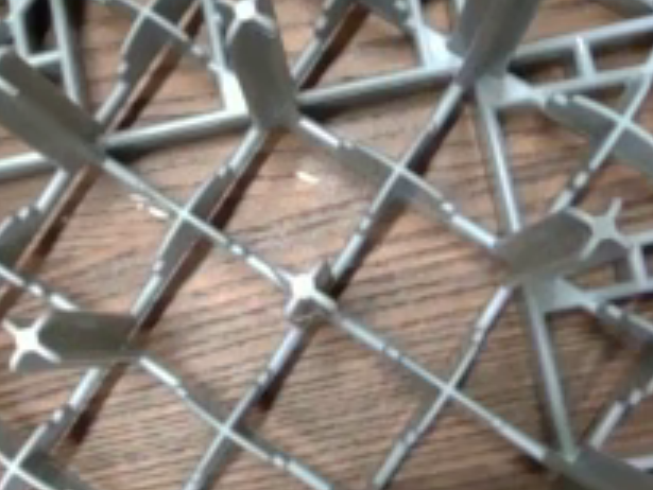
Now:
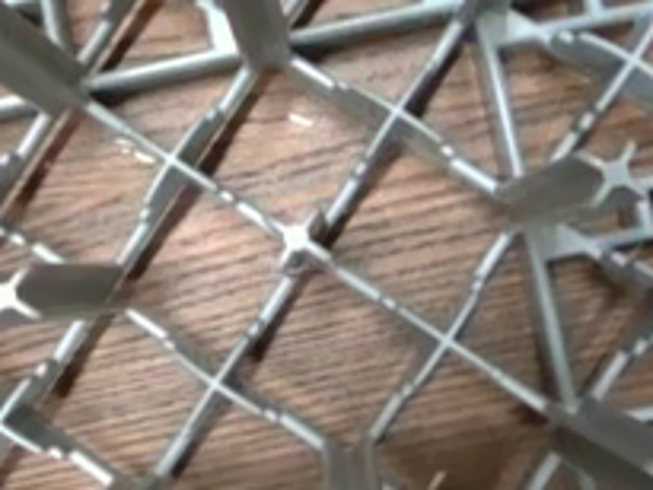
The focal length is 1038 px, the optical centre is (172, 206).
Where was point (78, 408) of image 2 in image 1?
[91, 455]
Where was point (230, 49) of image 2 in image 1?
[241, 109]
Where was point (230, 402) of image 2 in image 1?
[240, 448]
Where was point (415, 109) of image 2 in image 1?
[417, 168]
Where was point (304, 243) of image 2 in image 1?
[310, 292]
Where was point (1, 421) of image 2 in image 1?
[18, 465]
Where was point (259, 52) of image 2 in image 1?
[268, 112]
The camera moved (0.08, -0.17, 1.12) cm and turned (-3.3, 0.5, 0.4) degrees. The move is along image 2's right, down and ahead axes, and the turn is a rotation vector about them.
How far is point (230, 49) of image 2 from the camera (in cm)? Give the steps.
Same point in image 1: (241, 109)
Lens distortion: small
Without the rotation = (241, 109) rotated by (3.3, -0.5, -0.4) degrees = (231, 48)
Parallax in x = 231 - 230 = 1 px, too small to triangulate
Depth by eye ≈ 25.9 cm
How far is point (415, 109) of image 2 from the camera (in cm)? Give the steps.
Same point in image 1: (417, 168)
Lens distortion: small
Without the rotation = (417, 168) rotated by (3.3, -0.5, -0.4) degrees = (408, 106)
Parallax in x = 408 - 415 = -7 px, too small to triangulate
Depth by eye ≈ 26.0 cm
